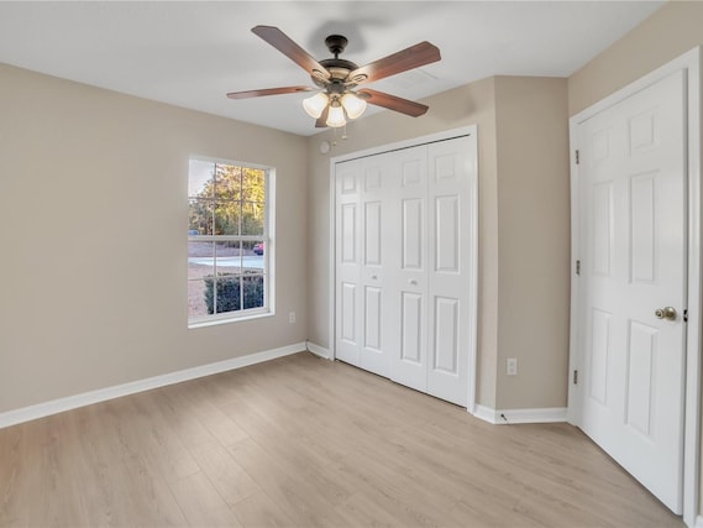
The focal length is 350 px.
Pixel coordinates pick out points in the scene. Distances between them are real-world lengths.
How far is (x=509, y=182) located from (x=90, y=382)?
3551 millimetres

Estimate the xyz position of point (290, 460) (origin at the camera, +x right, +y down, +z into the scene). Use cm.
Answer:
(-36, 117, 209)

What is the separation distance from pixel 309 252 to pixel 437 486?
2797 mm

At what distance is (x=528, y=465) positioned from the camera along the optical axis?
202 cm

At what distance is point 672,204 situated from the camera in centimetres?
168

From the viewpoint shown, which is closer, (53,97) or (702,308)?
(702,308)

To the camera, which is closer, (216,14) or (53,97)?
(216,14)

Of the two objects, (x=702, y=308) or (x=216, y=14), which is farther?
(x=216, y=14)

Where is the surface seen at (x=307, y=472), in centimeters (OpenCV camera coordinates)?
(-25, 118, 197)

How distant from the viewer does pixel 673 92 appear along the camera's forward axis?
1.66 m

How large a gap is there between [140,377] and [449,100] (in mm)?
3450

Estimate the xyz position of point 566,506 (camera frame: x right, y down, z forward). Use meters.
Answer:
(1.07, 1.20, 1.71)

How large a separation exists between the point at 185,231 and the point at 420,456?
270cm

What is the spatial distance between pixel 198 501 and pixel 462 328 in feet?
6.69

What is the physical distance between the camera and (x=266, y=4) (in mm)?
1763

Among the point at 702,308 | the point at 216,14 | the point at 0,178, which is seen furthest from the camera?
the point at 0,178

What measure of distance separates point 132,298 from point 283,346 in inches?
63.3

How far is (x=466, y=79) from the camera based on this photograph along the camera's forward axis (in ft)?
8.36

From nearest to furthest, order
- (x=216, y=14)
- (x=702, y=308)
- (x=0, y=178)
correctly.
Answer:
(x=702, y=308) < (x=216, y=14) < (x=0, y=178)

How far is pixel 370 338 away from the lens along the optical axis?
11.5 feet

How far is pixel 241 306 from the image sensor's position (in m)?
3.77

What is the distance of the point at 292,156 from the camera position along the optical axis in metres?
3.96

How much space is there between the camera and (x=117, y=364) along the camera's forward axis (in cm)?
291
